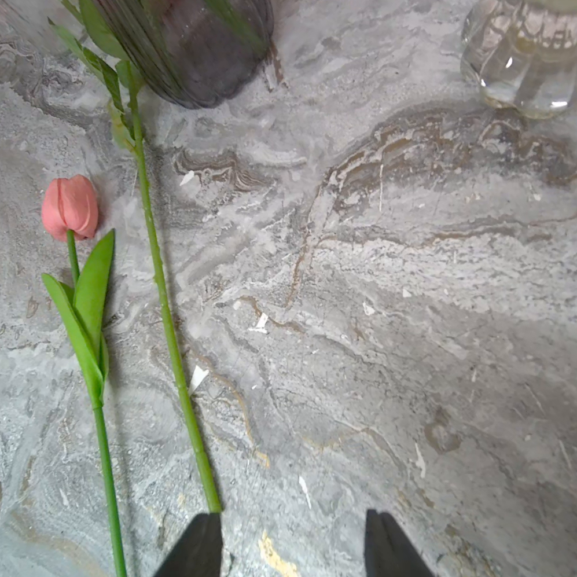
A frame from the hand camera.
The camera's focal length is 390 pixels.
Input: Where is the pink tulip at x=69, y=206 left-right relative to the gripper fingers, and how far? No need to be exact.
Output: Roughly 6 inches left.
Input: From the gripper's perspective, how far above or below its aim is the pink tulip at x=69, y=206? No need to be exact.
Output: That's 1 inch up, gripper frame.
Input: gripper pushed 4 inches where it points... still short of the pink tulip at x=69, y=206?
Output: yes
